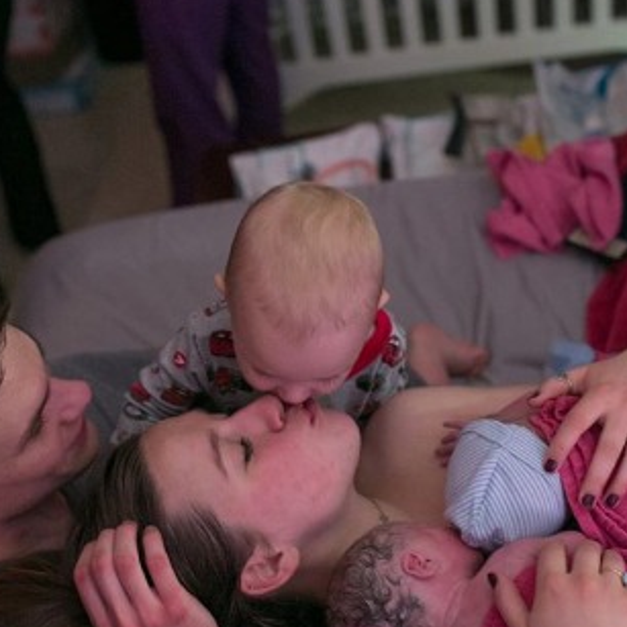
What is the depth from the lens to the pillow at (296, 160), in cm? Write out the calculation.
Edges: (237, 186), (381, 150)
Physical size parallel to the image plane ≈ 30.5 cm
Apparent size = √((381 - 237)² + (186 - 150)²) = 148 px
Focal length ≈ 1060 px
Depth = focal length · physical size / apparent size = 1060 · 30.5 / 148 = 218.4 cm
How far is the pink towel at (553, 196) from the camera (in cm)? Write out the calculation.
Edges: (486, 217), (621, 216)
Physical size parallel to the image plane ≈ 22.1 cm
Apparent size = √((621 - 486)² + (217 - 216)²) = 135 px
Depth = focal length · physical size / apparent size = 1060 · 22.1 / 135 = 173.5 cm
